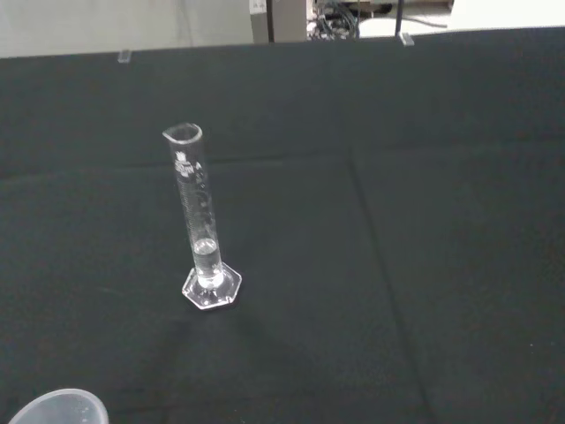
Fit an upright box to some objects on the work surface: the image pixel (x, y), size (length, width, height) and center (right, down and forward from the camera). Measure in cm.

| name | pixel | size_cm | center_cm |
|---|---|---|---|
| clear graduated cylinder | [185, 140] | [2.7, 2.5, 19.5] | [-7.6, 1.0, 50.0] |

